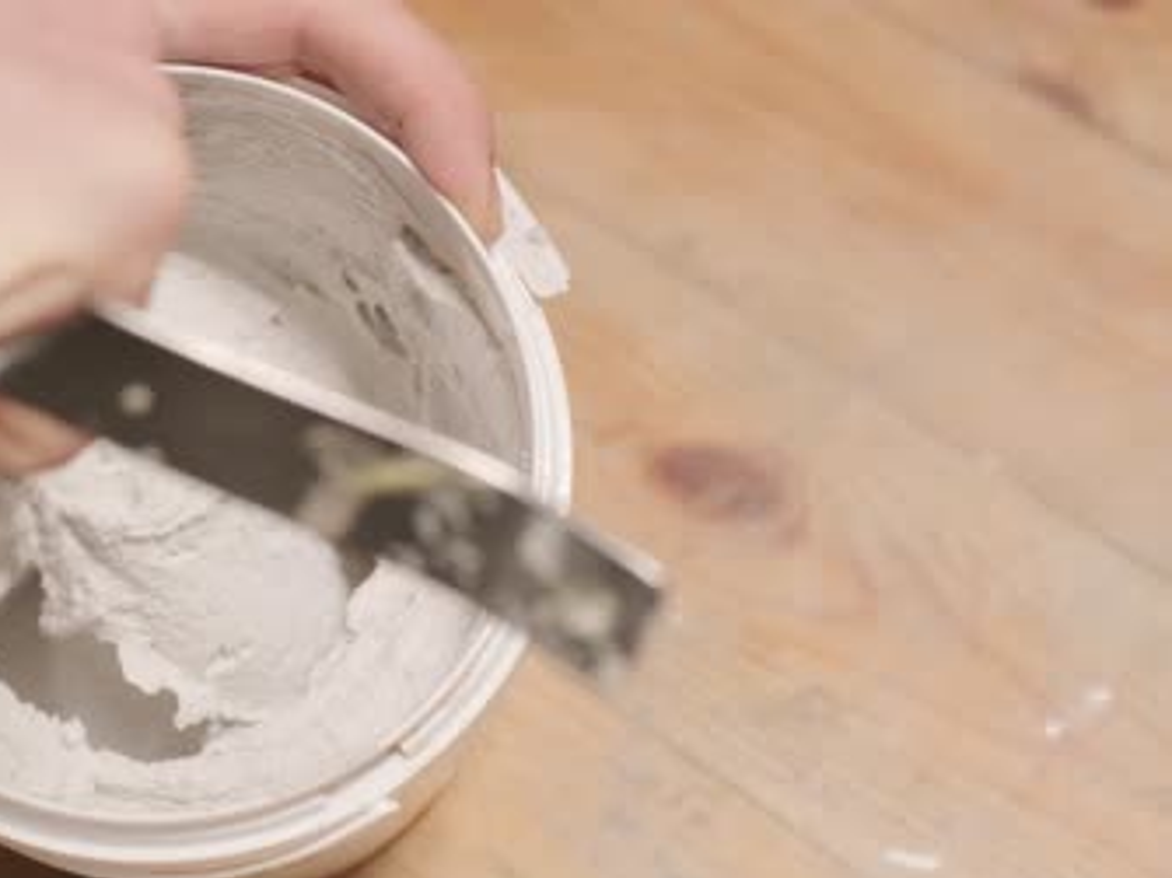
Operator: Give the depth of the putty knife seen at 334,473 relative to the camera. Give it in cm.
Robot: 46.4cm
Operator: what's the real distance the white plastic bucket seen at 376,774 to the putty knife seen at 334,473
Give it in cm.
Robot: 8.8cm
